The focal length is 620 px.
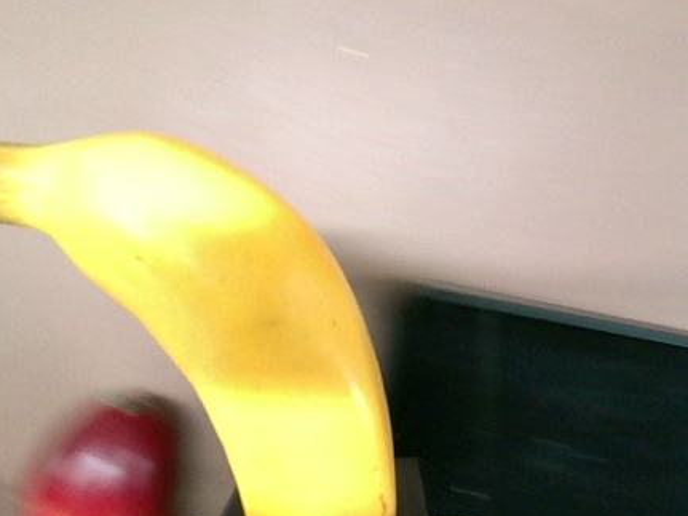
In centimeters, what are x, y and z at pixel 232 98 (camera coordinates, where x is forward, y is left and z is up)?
(31.3, 5.6, 8.0)

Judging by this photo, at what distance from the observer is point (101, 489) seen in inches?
11.03

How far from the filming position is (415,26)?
0.992 ft

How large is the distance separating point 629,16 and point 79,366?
331 millimetres

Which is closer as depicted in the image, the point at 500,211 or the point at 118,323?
the point at 500,211

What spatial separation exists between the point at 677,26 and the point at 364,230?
0.599ft

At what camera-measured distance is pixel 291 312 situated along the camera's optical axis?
4.28 inches

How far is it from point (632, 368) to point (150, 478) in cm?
24.2

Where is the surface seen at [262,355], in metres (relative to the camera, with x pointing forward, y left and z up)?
(0.109, 0.014, -0.017)

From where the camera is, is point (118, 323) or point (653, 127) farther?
point (118, 323)

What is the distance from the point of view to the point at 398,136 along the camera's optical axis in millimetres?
308

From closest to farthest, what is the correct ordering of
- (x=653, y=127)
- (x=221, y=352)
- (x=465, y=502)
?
(x=221, y=352) < (x=653, y=127) < (x=465, y=502)

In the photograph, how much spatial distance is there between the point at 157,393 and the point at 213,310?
0.244m

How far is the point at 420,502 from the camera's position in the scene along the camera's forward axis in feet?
0.442

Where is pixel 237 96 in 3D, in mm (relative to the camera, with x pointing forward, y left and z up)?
(313, 53, 81)

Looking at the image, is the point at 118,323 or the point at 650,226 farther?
the point at 118,323

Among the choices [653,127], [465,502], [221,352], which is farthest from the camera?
[465,502]

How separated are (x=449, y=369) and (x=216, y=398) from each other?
8.71 inches

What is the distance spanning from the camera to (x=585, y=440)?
31.5cm

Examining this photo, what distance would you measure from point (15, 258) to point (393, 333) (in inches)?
7.90

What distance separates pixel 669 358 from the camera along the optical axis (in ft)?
1.007

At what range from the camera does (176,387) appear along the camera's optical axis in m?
0.329

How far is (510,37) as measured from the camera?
299 millimetres
